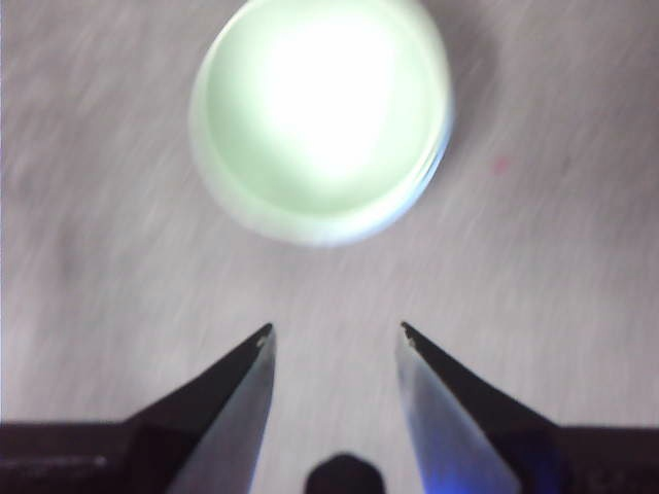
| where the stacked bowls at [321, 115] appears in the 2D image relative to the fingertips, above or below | above |
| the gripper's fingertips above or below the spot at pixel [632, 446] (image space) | above |
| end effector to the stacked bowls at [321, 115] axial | 7.9 in |
